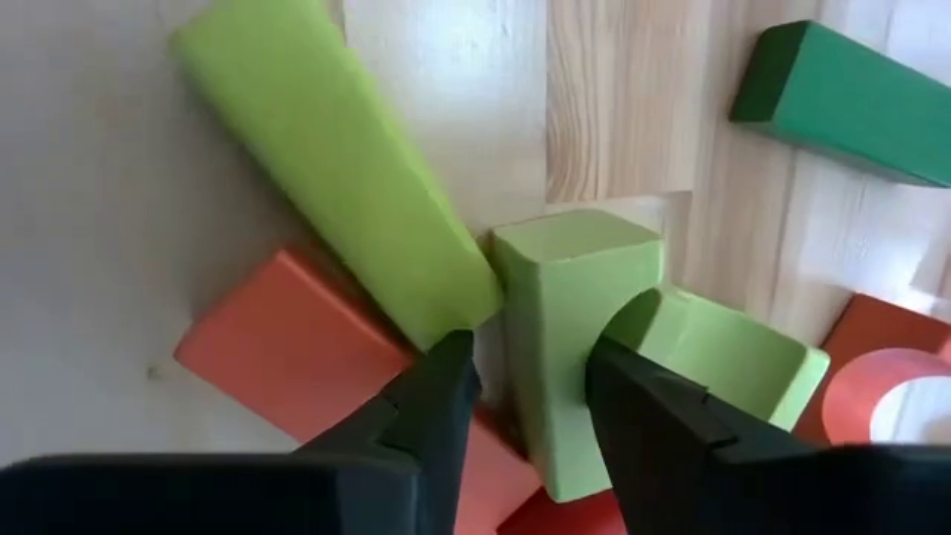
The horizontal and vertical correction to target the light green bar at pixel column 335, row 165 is 3.8 centimeters left and 4.2 centimeters up.
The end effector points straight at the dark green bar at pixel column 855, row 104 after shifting 8.2 centimeters right and 5.2 centimeters up.
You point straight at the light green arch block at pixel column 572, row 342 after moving 0.7 centimeters right and 0.9 centimeters up.
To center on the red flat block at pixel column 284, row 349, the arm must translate left.
